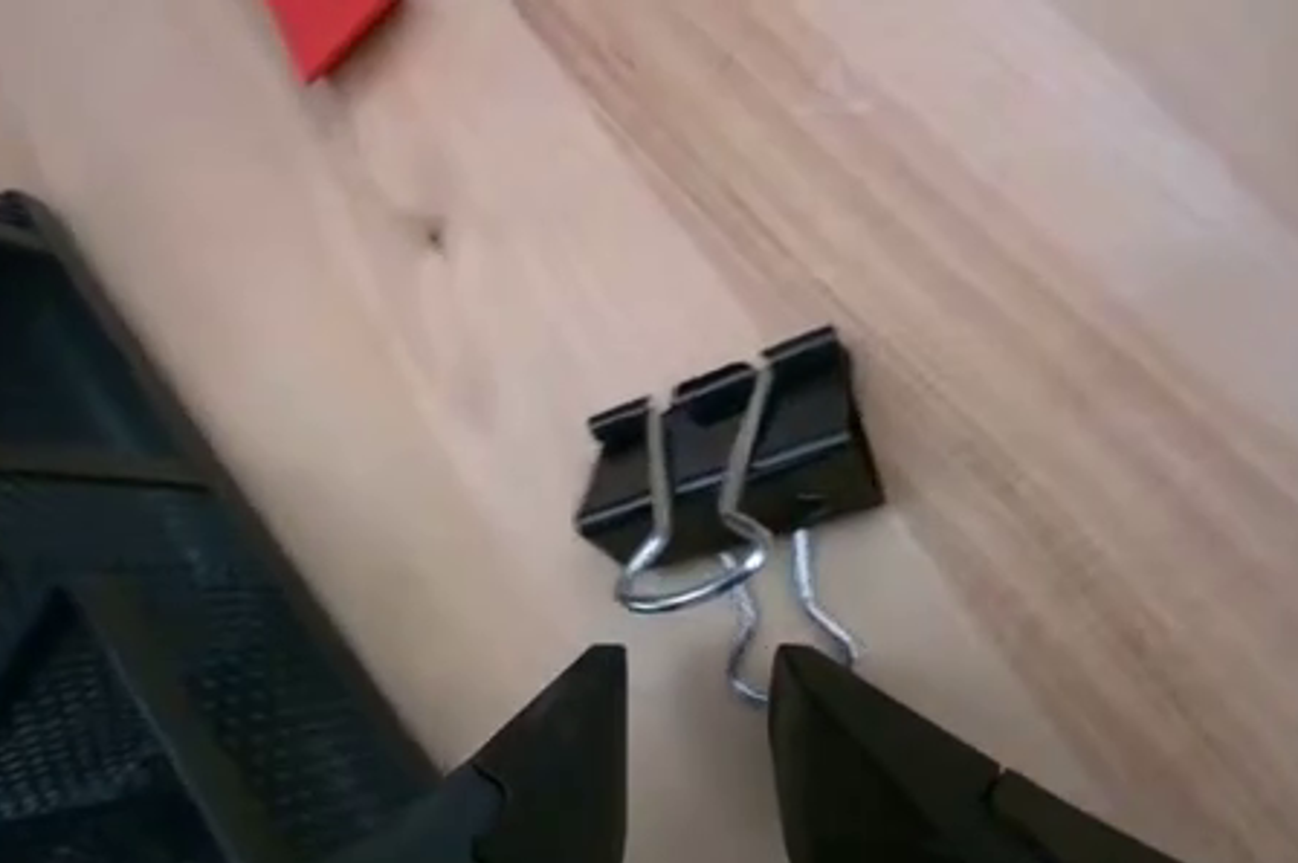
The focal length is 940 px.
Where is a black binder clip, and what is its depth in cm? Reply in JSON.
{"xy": [740, 464], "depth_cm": 10.1}
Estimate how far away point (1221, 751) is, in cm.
9.1
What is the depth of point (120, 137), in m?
0.179
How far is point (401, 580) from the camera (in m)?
0.140
